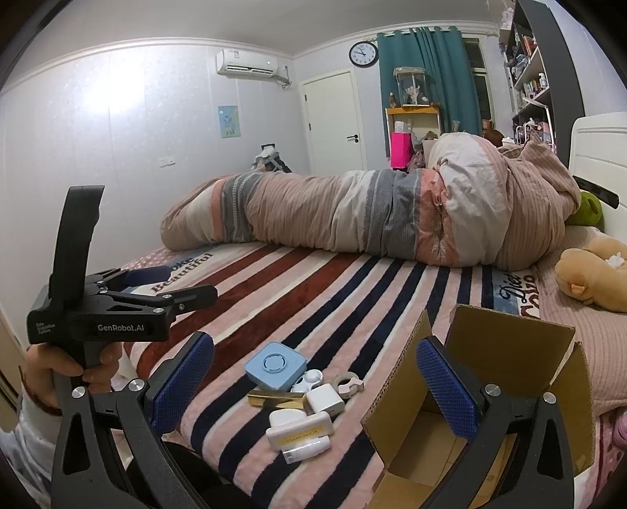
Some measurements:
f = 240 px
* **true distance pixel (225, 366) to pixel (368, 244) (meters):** 0.49
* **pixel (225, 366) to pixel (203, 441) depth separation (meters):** 0.13
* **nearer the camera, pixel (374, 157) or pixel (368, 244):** pixel (368, 244)
